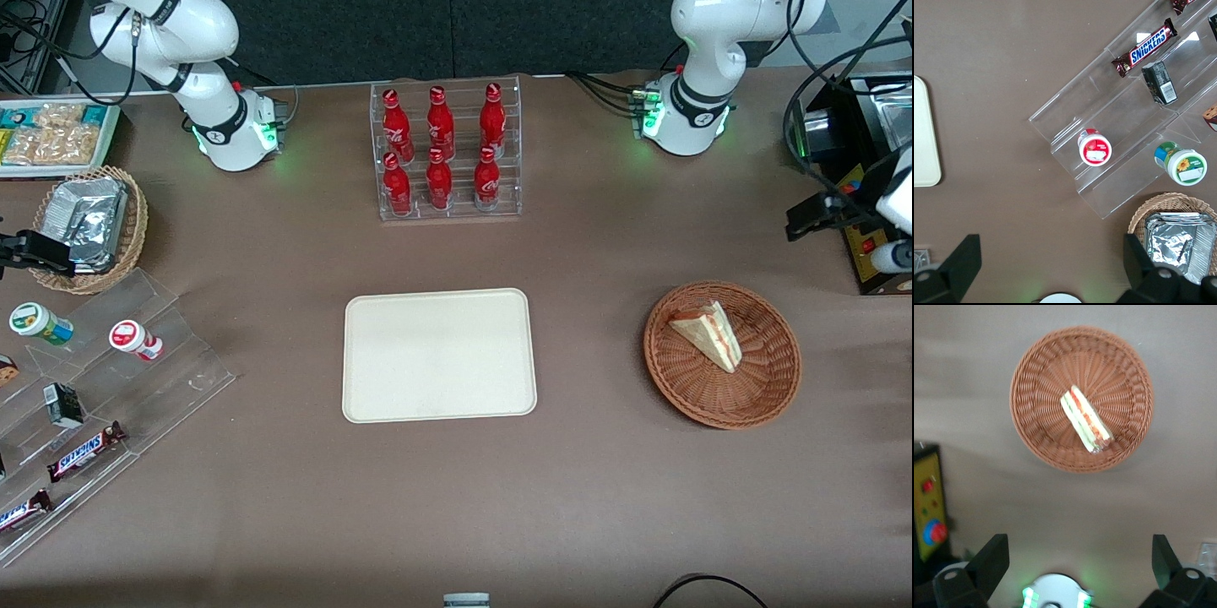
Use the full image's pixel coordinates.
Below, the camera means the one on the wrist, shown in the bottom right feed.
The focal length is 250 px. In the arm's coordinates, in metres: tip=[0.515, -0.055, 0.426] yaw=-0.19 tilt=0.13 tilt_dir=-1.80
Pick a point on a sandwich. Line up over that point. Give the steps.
Sandwich: pixel (1086, 419)
Spot straight below the gripper: (1093, 440)
Offset right in the picture: about -0.015 m
Offset up in the picture: about 0.034 m
Picture right, in the arm's axes = (cos(yaw), sin(yaw)) = (cos(-0.19), sin(-0.19)) = (0.982, -0.189)
Picture up, in the arm's axes = (-sin(yaw), cos(yaw)) = (0.189, 0.982)
Move = offset right * picture right + offset up * picture up = -0.015 * (0.982, -0.189) + 0.034 * (0.189, 0.982) = (-0.008, 0.036) m
New position = tip + move = (0.515, -0.055) + (-0.008, 0.036) = (0.507, -0.019) m
Distance to move = sqrt((-0.008)^2 + 0.036^2) = 0.037 m
Lined up before moving (within 0.02 m)? 0.037 >= 0.02, so no
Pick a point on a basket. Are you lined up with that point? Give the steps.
Basket: pixel (1038, 367)
Spot straight below the gripper: (1093, 440)
Offset right in the picture: about -0.114 m
Offset up in the picture: about 0.132 m
Picture right, in the arm's axes = (cos(yaw), sin(yaw)) = (cos(-0.19), sin(-0.19)) = (0.982, -0.189)
Picture up, in the arm's axes = (-sin(yaw), cos(yaw)) = (0.189, 0.982)
Move = offset right * picture right + offset up * picture up = -0.114 * (0.982, -0.189) + 0.132 * (0.189, 0.982) = (-0.087, 0.151) m
New position = tip + move = (0.515, -0.055) + (-0.087, 0.151) = (0.428, 0.096) m
Distance to move = sqrt((-0.087)^2 + 0.151^2) = 0.174 m
Lined up (within 0.02 m)? 0.174 >= 0.02, so no
